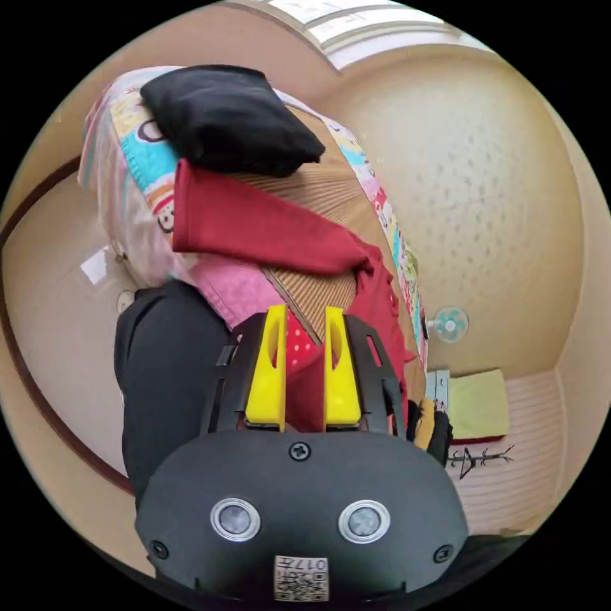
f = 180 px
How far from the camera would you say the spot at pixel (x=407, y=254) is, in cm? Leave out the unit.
153.3
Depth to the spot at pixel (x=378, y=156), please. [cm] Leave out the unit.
125.1
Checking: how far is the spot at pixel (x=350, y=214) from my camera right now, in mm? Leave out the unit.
623
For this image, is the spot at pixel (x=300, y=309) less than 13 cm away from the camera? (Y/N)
N
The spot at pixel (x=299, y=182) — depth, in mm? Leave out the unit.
407
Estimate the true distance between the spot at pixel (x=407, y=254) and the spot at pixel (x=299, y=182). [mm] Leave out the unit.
1506
